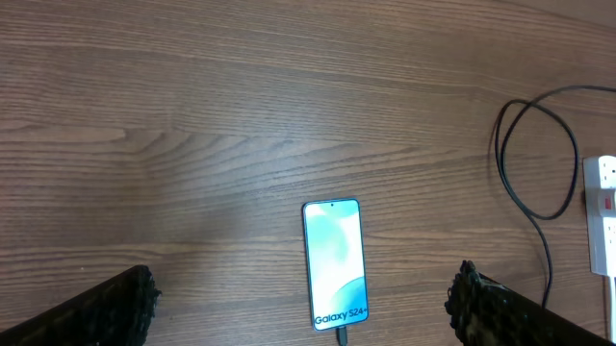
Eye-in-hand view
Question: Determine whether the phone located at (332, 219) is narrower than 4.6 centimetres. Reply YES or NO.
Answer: NO.

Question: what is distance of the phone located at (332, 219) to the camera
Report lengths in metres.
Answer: 0.396 metres.

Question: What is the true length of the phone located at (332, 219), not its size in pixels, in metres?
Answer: 0.158 metres.

